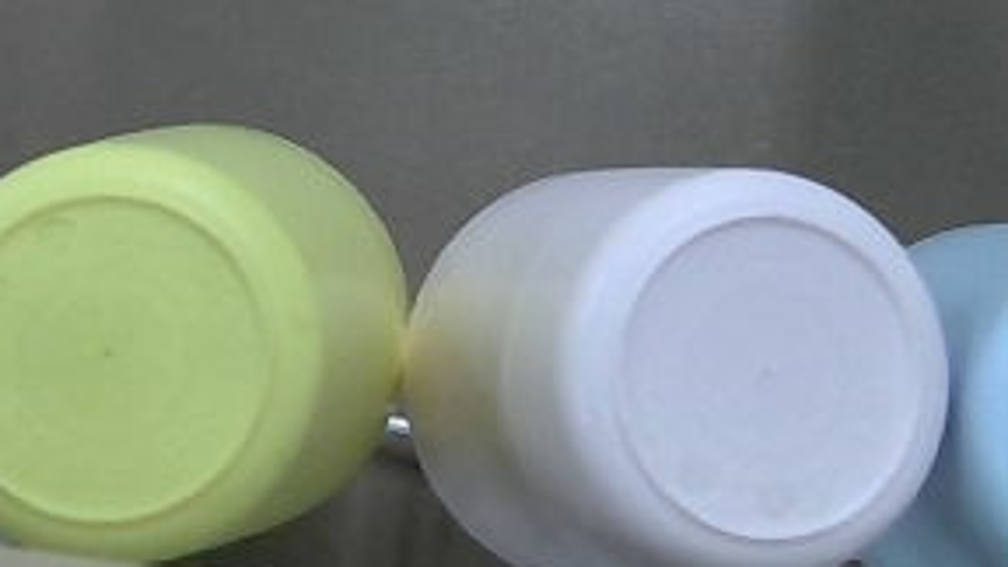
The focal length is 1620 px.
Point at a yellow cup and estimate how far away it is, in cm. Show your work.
Position in the image: (159, 320)
Edges: (115, 142), (196, 547)
Size in the image = sqrt((196 - 115)^2 + (547 - 142)^2) = 413 px
Actual size: about 5.6 cm
Distance = focal length * actual size / size in the image = 1620 * 5.6 / 413 = 22.0 cm
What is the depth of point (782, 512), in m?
0.220
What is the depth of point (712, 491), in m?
0.218
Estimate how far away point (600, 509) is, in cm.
21.9
